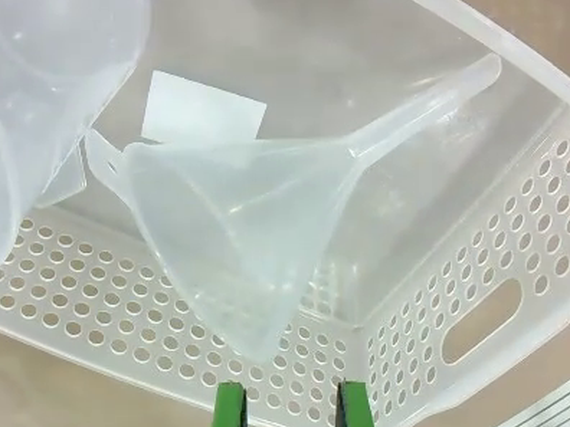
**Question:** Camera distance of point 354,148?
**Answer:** The depth is 22.9 centimetres.

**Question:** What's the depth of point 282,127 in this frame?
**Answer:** The camera is 22.8 centimetres from point 282,127.

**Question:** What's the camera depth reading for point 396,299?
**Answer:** It's about 28.3 centimetres away.

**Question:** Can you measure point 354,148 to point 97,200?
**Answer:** 13.7 centimetres

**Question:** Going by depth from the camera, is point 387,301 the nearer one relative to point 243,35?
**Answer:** no

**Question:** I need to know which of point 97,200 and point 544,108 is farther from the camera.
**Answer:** Point 97,200 is further away.

